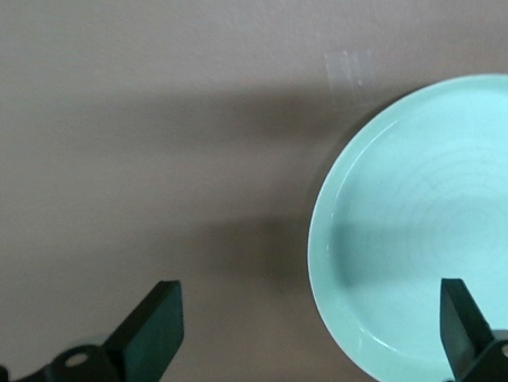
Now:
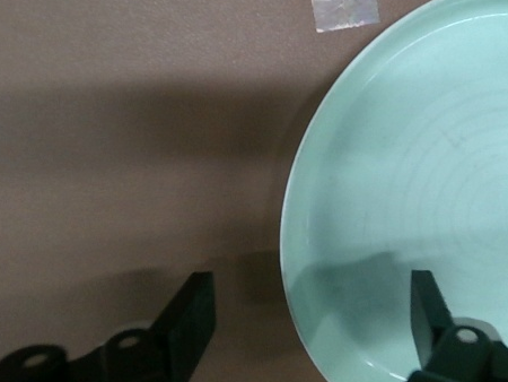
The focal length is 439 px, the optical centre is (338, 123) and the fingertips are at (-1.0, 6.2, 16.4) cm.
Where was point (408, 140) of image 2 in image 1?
[398, 180]
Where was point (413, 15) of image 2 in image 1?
[400, 98]
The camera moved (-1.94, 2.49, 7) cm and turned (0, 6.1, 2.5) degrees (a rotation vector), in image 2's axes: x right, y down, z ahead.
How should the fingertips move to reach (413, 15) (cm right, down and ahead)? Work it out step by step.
In image 1: (400, 98)
Lens distortion: small
Without the rotation = (400, 98) rotated by (0, -6.1, -2.5) degrees = (352, 97)
Disparity in y = 97 - 15 = 82 px
Pixels from centre = 97 - 123 = -26 px
Depth = (focal length * move down - pixels from centre * move ahead) / disparity = (439 * 2.49 - (-26) * 7) / 82 = (1093.11 - (-182)) / 82 = 1275.11 / 82 = 15.6 cm
Right of the camera = (x - centre x) * depth / focal length = (413 - 338) * 15.6 / 439 = 2.7 cm
Down from the camera = (y - centre y) * depth / focal length = (15 - 123) * 15.6 / 439 = -3.8 cm
From the fingertips = (right, down, depth) - fingertips = (2.7, -3.8, 15.6) - (-1.0, 6.2, 16.4) = (3.7, -10.0, -0.8) cm
Between the fingers? no
